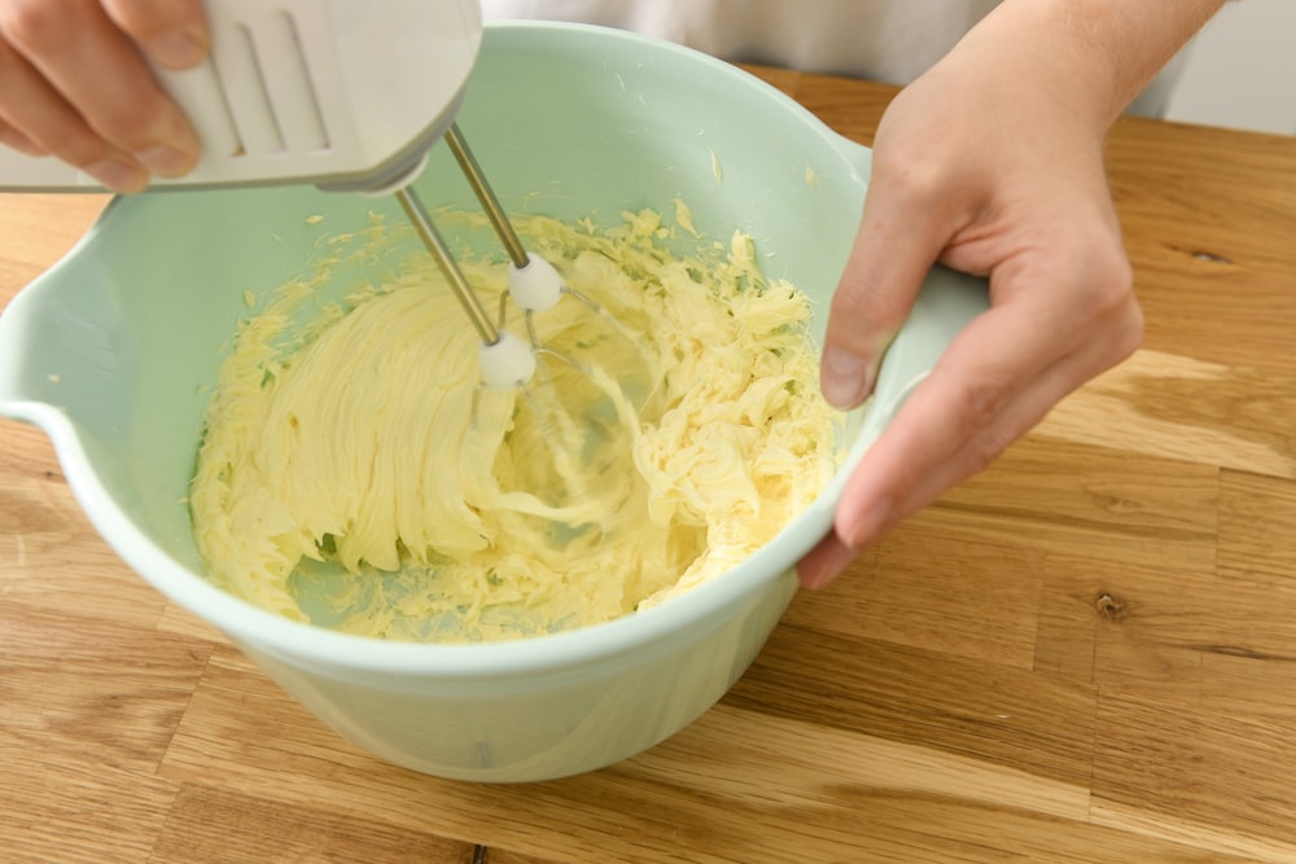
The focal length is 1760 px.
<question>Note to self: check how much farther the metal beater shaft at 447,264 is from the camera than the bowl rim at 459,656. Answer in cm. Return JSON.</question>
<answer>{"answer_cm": 8.7}</answer>
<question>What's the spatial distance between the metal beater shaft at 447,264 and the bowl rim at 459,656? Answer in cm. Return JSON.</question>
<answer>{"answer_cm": 14.2}</answer>
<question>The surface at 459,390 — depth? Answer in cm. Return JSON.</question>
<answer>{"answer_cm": 68.1}</answer>
